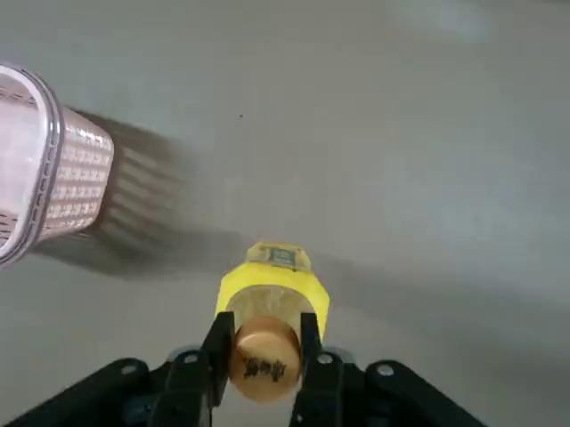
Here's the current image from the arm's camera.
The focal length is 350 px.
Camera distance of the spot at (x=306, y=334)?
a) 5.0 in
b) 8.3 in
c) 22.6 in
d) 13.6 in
a) 5.0 in
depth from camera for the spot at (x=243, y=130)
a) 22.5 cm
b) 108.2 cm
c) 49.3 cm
c) 49.3 cm
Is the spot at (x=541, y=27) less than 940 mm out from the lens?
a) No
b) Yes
b) Yes
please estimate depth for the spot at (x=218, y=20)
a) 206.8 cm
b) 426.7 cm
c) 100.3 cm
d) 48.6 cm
d) 48.6 cm
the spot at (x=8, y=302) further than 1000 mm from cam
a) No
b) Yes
a) No
